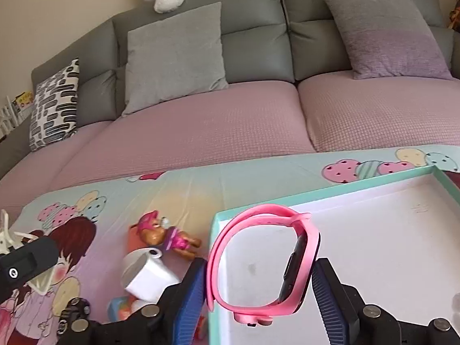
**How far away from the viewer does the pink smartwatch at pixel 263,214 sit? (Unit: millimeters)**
125 mm

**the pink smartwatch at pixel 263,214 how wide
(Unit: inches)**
1.9 in

